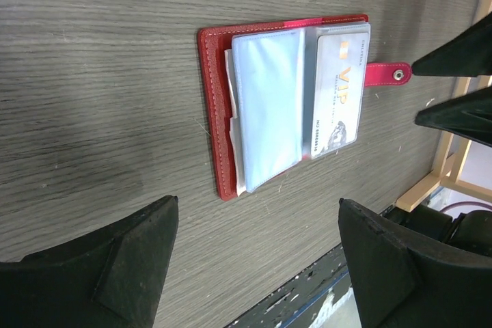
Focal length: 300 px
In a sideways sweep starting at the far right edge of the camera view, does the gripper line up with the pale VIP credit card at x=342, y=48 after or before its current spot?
Before.

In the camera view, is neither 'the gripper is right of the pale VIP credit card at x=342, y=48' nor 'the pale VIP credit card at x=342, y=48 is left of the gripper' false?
No.

